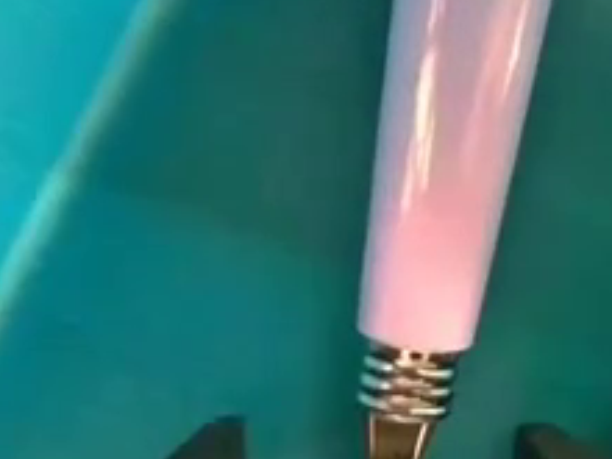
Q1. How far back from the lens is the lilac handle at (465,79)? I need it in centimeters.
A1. The depth is 9.1 cm.

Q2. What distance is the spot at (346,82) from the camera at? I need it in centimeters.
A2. 10.2 cm, roughly.

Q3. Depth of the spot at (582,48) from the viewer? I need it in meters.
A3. Somewhere near 0.098 m.

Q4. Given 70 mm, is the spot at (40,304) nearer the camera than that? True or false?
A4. False.

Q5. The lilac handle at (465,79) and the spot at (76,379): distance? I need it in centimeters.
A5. Just about 6.1 cm.

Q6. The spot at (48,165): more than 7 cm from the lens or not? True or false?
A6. True.

